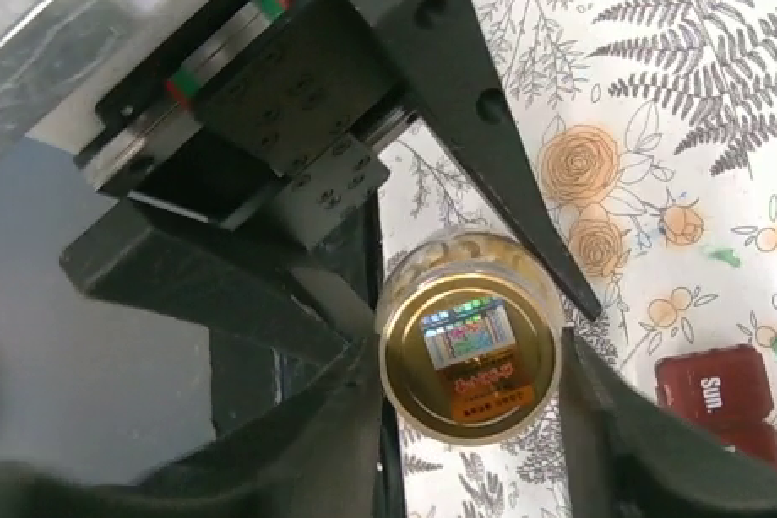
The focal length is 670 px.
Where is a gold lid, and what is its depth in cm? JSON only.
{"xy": [434, 375], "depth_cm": 14.2}
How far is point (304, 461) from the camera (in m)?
0.08
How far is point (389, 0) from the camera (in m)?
0.13
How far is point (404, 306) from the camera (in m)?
0.14
